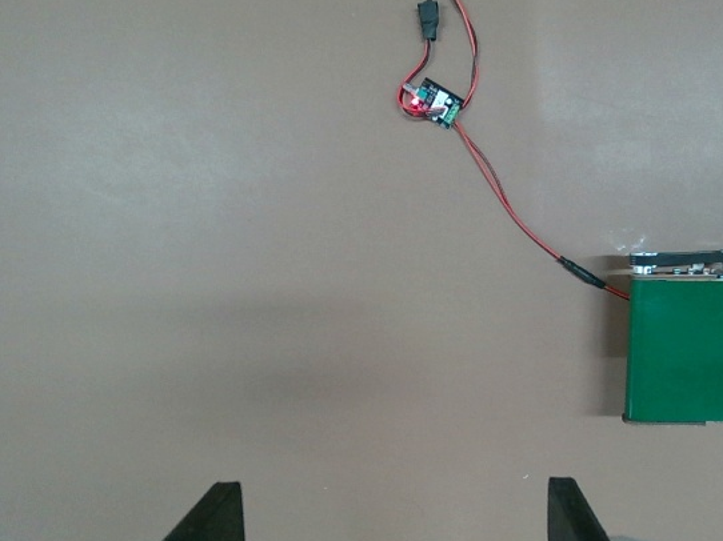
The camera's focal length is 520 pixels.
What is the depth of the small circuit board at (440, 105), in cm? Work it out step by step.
Physical size ≈ 4.8 cm
Opposite edges: (418, 91), (456, 115)
Size in pixels = √((456 − 418)² + (115 − 91)²) = 45 px
Depth = focal length × physical size / size in pixels = 520 × 4.8 / 45 = 55.5 cm
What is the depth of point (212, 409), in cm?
63.8
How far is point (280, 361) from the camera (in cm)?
62.2
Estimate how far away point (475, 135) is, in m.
0.56
